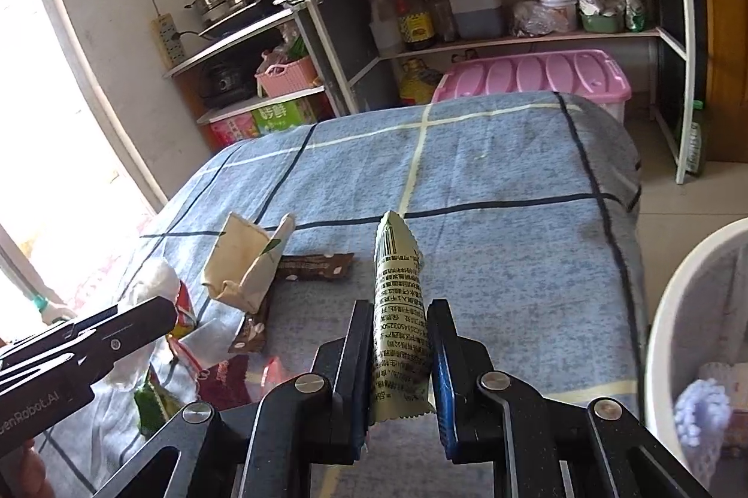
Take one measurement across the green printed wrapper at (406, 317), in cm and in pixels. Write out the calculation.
Real size ~ 1.5 cm
Opposite edges: (374, 317), (426, 317)
Size in pixels = 426 - 374 = 52 px
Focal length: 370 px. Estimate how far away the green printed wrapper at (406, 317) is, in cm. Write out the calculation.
Depth = focal length * real size / size in pixels = 370 * 1.5 / 52 = 10.7 cm
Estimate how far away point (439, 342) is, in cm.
9.3
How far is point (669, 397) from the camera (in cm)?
12.2
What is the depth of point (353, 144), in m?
0.42
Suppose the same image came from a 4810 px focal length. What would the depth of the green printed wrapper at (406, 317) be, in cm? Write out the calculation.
Depth = focal length * real size / size in pixels = 4810 * 1.5 / 52 = 138.8 cm
